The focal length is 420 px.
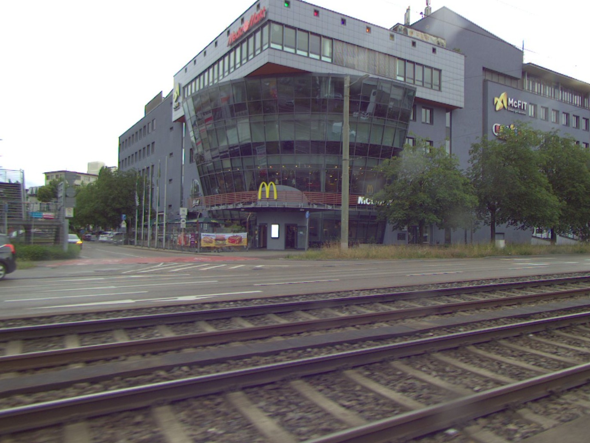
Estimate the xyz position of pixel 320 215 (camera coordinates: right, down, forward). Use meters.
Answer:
(2.40, -0.53, 41.16)

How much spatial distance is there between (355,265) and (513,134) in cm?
2278

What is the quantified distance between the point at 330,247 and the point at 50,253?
53.9 feet

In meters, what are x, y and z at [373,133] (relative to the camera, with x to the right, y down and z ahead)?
(7.53, -8.17, 40.92)

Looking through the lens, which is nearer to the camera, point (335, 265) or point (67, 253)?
point (335, 265)

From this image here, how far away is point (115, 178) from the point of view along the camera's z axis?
54.6 m

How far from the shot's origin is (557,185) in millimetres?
38092

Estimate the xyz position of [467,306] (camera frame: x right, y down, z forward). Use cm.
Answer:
(321, 152, 796)

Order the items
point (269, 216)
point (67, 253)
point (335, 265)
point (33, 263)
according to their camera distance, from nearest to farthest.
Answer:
point (335, 265), point (33, 263), point (67, 253), point (269, 216)

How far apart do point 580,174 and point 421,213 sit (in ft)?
59.3

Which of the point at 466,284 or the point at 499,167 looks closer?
the point at 466,284

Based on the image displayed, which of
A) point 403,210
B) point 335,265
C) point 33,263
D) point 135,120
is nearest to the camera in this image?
point 335,265

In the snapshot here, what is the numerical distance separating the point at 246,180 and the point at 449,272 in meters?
30.7

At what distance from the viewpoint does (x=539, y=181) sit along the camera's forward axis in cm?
3386

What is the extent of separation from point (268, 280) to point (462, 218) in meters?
20.5

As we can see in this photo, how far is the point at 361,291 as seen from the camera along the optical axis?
30.9 ft

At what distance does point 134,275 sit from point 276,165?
28953mm

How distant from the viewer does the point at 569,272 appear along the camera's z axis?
1381cm

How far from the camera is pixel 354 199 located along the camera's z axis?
38.4m

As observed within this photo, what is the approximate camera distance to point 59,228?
27.1m

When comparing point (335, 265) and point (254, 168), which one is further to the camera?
point (254, 168)

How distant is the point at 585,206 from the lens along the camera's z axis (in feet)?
118

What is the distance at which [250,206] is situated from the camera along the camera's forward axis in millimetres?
39566
